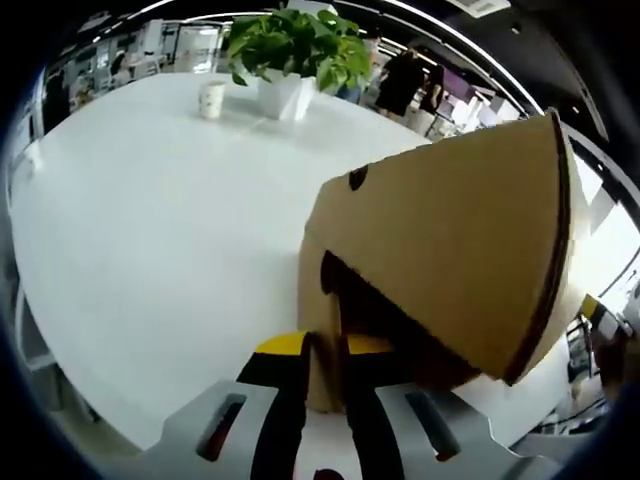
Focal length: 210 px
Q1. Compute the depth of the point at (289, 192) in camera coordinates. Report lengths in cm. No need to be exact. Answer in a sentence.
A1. From the lens, the point at (289, 192) is about 29 cm away.

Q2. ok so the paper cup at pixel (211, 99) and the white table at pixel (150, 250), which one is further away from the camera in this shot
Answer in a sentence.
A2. Of the paper cup at pixel (211, 99) and the white table at pixel (150, 250), the more remote from the camera is the paper cup.

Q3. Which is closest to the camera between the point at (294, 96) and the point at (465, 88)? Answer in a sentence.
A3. Of the point at (294, 96) and the point at (465, 88), nearest the camera position is the point at (294, 96).

